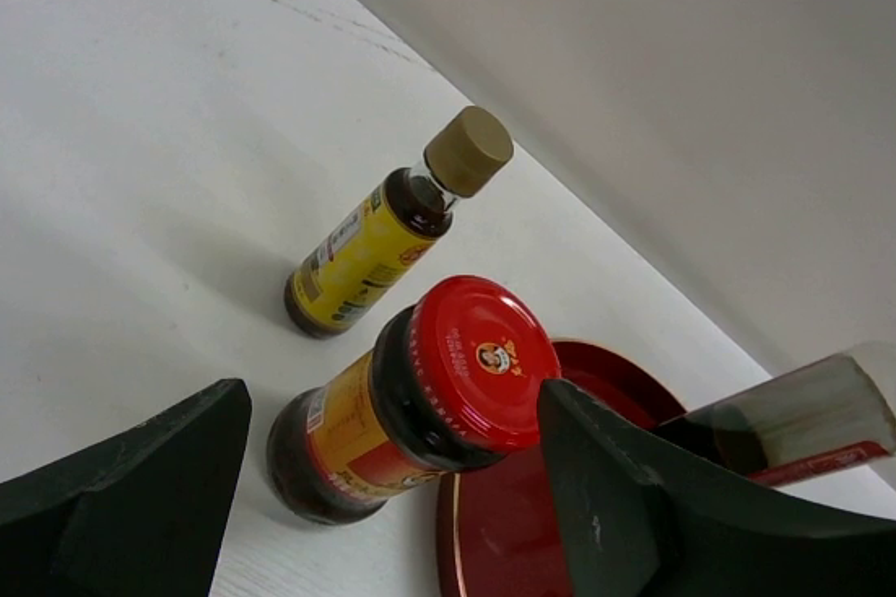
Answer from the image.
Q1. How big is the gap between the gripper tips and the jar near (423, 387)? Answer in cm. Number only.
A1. 5.8

